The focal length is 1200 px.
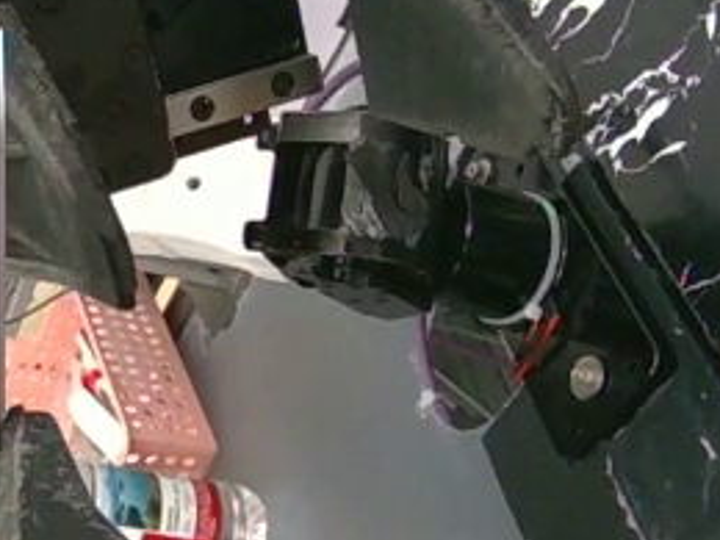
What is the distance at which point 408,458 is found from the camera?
67.9cm

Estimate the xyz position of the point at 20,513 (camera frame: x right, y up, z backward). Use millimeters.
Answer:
(-28, -21, -97)

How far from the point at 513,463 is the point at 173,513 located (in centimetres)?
26.0

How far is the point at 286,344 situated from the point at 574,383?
0.301 meters

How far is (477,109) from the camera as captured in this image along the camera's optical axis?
0.228 meters

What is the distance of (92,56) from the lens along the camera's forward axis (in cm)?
25.0

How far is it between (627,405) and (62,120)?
395 millimetres

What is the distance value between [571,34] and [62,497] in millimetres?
571

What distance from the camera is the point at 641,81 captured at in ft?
1.940

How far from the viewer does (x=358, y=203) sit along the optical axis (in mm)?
525

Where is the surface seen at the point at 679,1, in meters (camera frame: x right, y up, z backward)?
(0.135, 0.118, -0.581)

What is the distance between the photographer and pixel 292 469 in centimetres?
79.2

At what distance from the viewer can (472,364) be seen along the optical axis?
0.648 metres

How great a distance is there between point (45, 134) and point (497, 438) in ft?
1.493

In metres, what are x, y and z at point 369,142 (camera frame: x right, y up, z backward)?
(0.002, 0.054, -0.531)

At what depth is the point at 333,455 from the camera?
75.0 centimetres

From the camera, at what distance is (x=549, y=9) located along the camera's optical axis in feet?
2.188
